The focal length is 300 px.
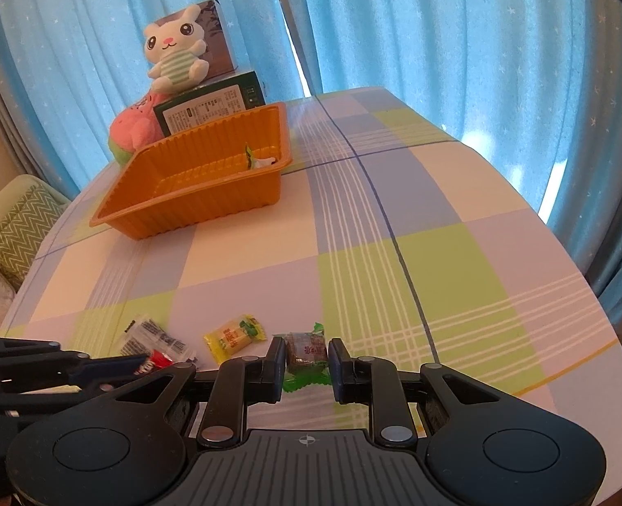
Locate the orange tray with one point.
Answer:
(193, 186)

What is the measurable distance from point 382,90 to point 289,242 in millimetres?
544

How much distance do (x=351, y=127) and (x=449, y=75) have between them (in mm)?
416

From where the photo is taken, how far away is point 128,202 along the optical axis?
39.1 cm

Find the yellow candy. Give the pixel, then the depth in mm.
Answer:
(234, 337), 220 mm

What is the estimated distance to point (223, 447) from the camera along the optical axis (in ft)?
0.169

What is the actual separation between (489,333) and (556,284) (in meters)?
0.089

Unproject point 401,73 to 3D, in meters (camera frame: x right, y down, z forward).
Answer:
(0.241, -0.482, 0.691)

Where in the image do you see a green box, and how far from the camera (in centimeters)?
[209,106], 49.0 centimeters

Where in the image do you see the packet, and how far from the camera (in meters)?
[156,343], 0.216 meters

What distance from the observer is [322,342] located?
130mm

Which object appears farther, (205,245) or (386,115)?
(386,115)

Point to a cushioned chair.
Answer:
(17, 231)

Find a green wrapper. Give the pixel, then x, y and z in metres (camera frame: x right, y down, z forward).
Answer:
[306,349], at (-0.002, 0.041, 0.125)

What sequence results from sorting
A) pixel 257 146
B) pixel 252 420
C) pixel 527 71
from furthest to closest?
pixel 527 71, pixel 257 146, pixel 252 420

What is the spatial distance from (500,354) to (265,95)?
532 millimetres

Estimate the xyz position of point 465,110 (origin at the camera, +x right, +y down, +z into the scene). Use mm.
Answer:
(431, -406, 716)

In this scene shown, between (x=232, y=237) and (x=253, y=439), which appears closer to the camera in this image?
(x=253, y=439)

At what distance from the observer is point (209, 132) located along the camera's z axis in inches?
17.69

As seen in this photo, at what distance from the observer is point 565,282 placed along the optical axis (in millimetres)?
199

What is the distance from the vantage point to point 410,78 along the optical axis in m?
0.697

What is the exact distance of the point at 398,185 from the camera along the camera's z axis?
341mm

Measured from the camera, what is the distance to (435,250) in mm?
260
